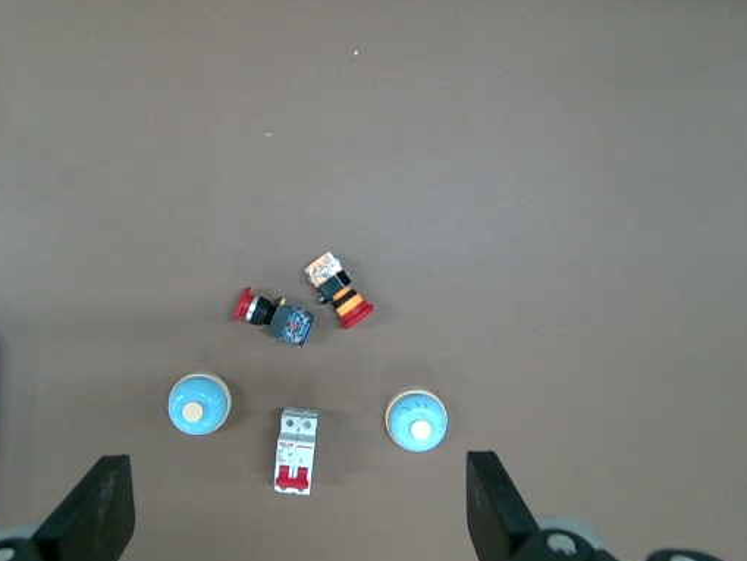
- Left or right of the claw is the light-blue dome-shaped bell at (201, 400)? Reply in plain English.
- Easy: left.
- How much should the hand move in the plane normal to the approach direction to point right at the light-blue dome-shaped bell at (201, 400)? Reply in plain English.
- Move the gripper 120 millimetres to the left and 130 millimetres down.
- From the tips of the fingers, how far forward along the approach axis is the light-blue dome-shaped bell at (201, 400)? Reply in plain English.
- Close to 391 millimetres.
